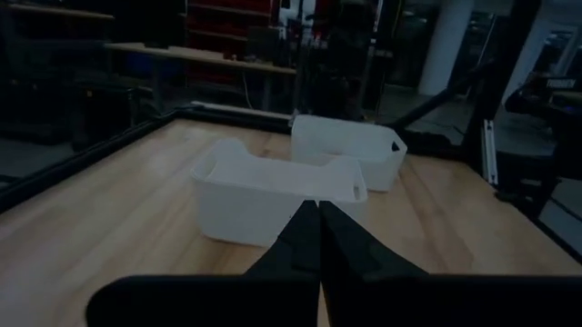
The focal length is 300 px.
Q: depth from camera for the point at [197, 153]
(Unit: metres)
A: 0.563m, roughly.
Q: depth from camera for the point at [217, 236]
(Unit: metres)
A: 0.346m, roughly.
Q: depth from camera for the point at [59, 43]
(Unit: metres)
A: 2.892m, roughly.
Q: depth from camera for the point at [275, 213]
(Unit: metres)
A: 0.324m, roughly.
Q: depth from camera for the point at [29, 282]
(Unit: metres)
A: 0.266m, roughly.
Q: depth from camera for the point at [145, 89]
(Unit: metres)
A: 3.510m, roughly.
